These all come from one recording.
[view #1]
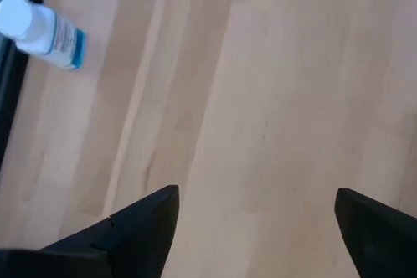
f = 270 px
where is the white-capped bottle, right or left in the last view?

Left

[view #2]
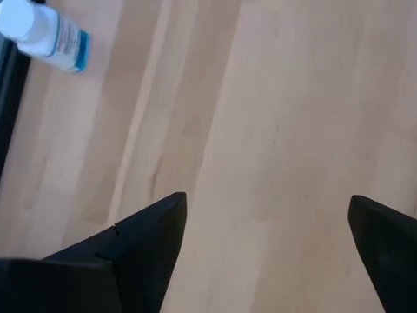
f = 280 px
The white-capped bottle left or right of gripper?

Left

